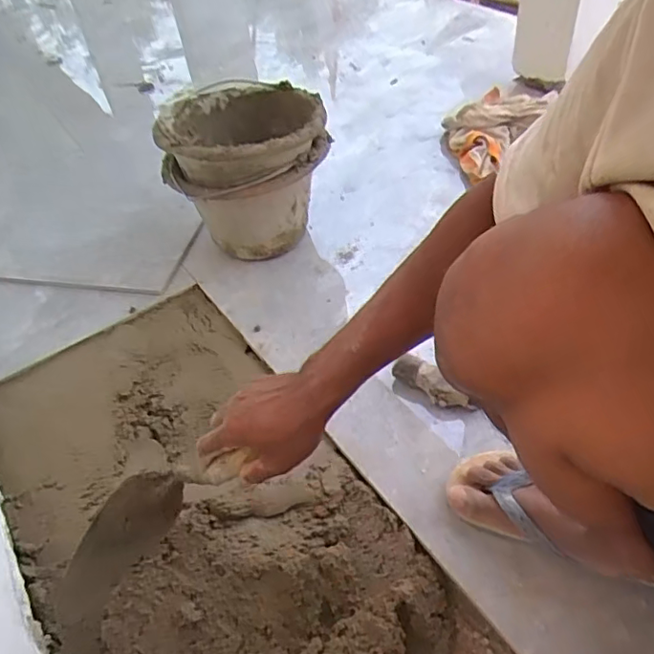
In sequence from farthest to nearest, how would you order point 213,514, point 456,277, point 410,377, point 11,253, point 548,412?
point 11,253 → point 410,377 → point 213,514 → point 456,277 → point 548,412

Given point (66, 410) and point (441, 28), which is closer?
point (66, 410)

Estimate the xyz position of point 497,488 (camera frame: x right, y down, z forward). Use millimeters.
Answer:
(177, 167, 601)

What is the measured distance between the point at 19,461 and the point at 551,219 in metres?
0.718

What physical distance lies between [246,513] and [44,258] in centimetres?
64.7

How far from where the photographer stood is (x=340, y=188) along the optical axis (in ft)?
3.560

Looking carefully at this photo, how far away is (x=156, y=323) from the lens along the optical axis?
0.892 meters

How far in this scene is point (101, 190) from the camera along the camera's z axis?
1146mm

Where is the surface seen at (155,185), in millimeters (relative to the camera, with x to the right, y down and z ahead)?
(-331, -272, 1117)

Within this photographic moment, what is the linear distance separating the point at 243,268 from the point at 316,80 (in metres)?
0.787

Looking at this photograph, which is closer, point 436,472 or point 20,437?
point 436,472

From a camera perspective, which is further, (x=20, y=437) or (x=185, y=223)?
(x=185, y=223)

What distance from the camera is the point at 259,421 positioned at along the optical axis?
1.640ft

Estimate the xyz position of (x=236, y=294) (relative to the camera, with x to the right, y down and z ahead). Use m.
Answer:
(-0.141, -0.051, 0.900)

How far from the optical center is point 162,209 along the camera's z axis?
1.090 metres

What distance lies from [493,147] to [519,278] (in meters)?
0.898

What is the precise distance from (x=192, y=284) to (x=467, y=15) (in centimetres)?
135.5

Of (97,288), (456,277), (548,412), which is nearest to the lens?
(548,412)

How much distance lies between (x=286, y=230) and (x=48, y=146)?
27.09 inches

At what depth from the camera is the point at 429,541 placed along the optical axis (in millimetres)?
609

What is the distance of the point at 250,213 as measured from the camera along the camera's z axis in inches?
33.16

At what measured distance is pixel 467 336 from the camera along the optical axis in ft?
0.882

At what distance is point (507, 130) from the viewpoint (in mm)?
1097
